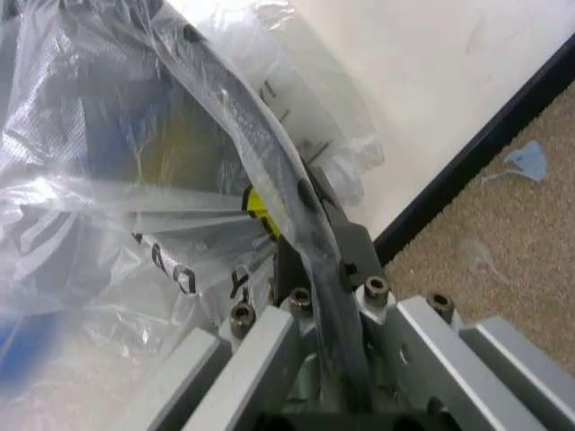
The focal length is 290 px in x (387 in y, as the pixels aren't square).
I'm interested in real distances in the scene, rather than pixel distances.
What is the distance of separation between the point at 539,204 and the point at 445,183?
0.377ft

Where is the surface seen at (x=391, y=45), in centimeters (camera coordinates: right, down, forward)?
(12.0, -14.9, 33.4)

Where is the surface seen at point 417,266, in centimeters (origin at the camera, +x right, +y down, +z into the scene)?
(20.8, 5.8, 46.4)

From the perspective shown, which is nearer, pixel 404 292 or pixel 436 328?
pixel 436 328

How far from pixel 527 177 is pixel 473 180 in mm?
67

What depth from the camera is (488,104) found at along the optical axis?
404 millimetres

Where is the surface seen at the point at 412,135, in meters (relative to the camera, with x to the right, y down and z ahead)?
(0.172, -0.085, 0.397)

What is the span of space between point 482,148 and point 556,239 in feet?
0.428

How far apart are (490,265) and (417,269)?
99mm

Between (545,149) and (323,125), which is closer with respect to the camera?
(323,125)

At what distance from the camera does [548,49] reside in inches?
15.21

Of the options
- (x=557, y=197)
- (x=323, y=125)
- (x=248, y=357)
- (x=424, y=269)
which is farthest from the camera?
(x=424, y=269)

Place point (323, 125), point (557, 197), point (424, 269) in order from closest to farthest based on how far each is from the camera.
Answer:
point (323, 125) → point (557, 197) → point (424, 269)

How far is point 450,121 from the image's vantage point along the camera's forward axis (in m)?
0.402

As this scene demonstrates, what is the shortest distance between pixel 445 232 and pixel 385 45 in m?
0.244

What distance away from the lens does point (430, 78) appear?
0.365 m

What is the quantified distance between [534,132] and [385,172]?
22.1 centimetres

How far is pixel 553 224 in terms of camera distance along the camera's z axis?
1.184 feet

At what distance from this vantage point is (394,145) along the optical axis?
0.398 metres

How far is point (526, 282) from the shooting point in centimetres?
35.8

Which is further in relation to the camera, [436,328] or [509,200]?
[509,200]

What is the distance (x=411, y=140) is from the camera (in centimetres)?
40.1

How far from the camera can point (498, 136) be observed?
0.428 m
